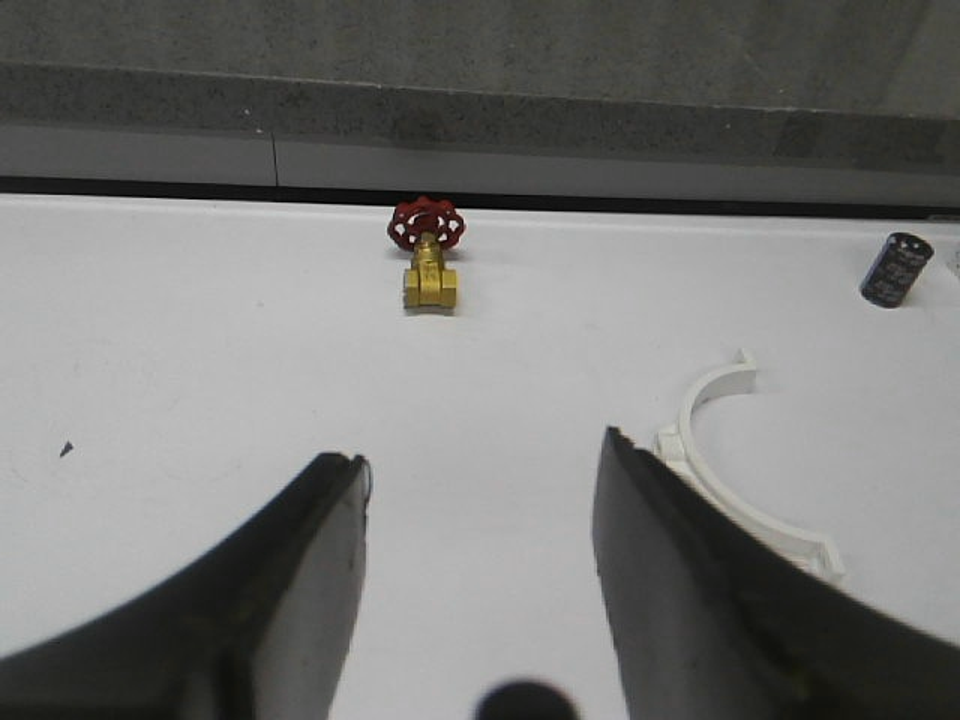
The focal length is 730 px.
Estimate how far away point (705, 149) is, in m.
0.548
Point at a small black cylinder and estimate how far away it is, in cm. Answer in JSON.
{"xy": [905, 254], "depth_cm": 50.6}
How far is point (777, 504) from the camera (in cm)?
39.3
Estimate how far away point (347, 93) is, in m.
0.496
